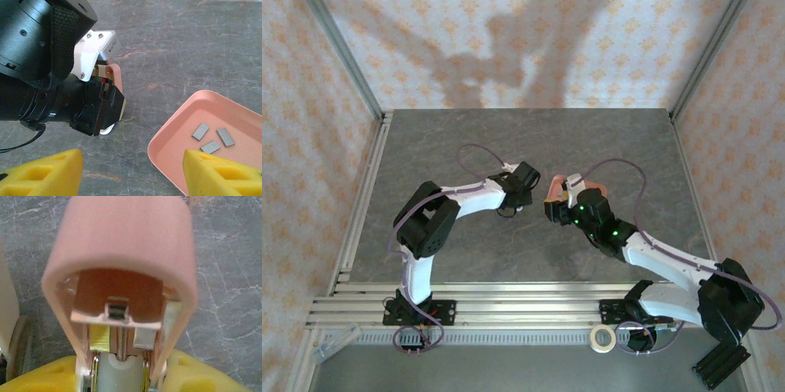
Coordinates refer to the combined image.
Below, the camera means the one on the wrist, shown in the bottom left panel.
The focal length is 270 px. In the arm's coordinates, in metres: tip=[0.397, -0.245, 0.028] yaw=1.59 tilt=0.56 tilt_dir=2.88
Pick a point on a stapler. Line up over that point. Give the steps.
Stapler: pixel (122, 237)
Spot straight below the gripper: (121, 369)
Offset right in the picture ≈ -0.007 m
Offset up in the picture ≈ 0.037 m
Picture right, in the arm's axes = (cos(yaw), sin(yaw)) = (cos(1.59), sin(1.59)) = (-0.019, 1.000)
Picture up, in the arm's axes = (-sin(yaw), cos(yaw)) = (-1.000, -0.019)
Move = offset right × picture right + offset up × picture up = -0.007 × (-0.019, 1.000) + 0.037 × (-1.000, -0.019) = (-0.037, -0.008) m
New position = tip + move = (0.397, -0.245) + (-0.037, -0.008) = (0.360, -0.253) m
Distance to move = √((-0.037)² + (-0.008)²) = 0.038 m
Lined up before moving (within 0.02 m)? 0.038 ≥ 0.02, so no
